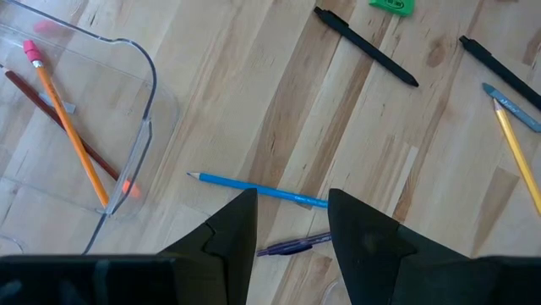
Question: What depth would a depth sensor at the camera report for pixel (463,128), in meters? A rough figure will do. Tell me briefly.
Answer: 0.32 metres.

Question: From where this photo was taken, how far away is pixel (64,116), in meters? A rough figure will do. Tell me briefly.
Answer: Approximately 0.28 metres.

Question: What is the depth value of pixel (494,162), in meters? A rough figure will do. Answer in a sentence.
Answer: I'd say 0.32 metres.

